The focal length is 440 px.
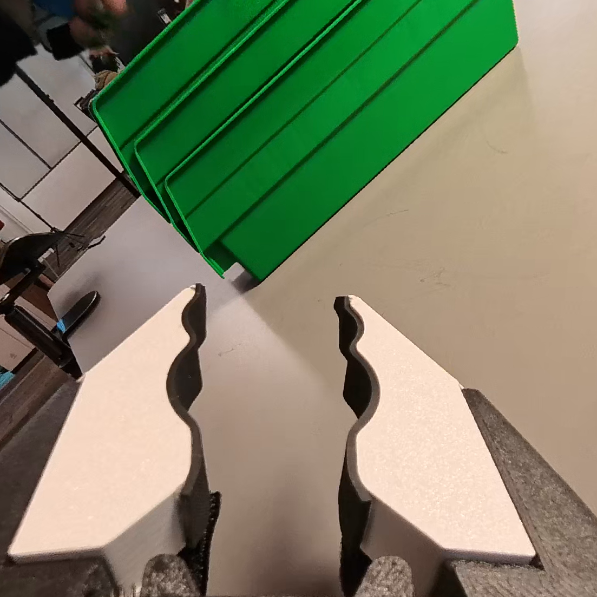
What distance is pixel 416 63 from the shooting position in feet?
1.045

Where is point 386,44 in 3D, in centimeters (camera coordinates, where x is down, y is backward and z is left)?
(-16.2, -30.2, -5.5)

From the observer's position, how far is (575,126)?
25.1 centimetres

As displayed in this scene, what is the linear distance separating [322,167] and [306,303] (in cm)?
10.0

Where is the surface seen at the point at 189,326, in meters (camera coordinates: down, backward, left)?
(0.009, -0.116, 0.030)

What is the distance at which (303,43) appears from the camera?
27.6 cm

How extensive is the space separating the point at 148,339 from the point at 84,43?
0.931ft

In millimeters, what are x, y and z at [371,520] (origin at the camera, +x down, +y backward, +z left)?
(37, -69, -11)

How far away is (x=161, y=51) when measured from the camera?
0.806ft

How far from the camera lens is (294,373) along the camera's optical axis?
24.1 centimetres

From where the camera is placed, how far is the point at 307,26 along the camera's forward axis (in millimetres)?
274

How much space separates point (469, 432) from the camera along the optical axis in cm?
8.3

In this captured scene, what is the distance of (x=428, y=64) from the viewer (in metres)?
0.322

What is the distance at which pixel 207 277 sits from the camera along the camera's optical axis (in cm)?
39.8
